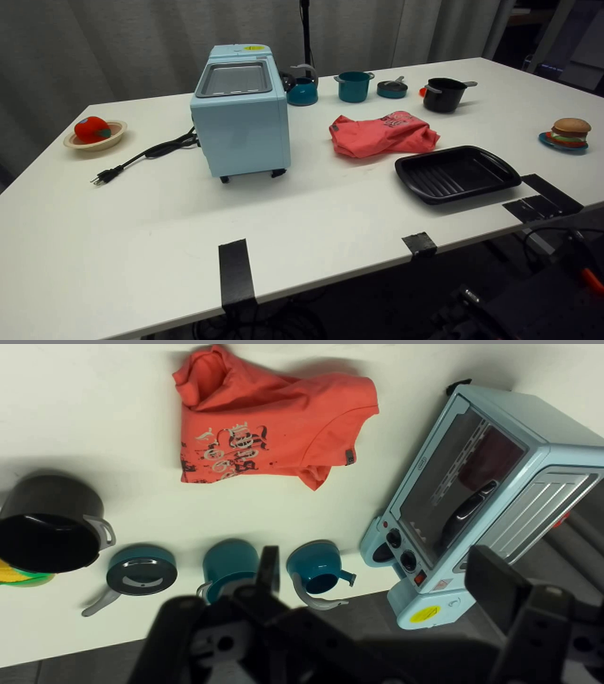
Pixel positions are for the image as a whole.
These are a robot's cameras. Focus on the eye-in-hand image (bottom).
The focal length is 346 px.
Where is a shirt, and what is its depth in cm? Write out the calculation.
Position in the image: (283, 424)
Opposite edges: (182, 412), (364, 423)
Apparent span = sqrt((364 - 182)^2 + (423 - 412)^2) = 182 px
True span: about 25.3 cm
Depth = focal length * true span / apparent span = 346 * 25.3 / 182 = 48.1 cm
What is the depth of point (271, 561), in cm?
13.9
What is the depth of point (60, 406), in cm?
39.4
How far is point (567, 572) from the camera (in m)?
1.590
